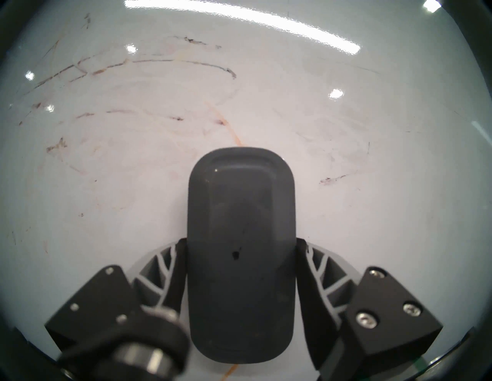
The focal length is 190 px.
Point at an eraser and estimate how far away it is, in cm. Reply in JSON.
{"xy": [240, 239], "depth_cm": 9.3}
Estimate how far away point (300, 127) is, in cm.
13.4
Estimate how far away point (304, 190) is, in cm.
13.1
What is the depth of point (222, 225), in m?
0.093
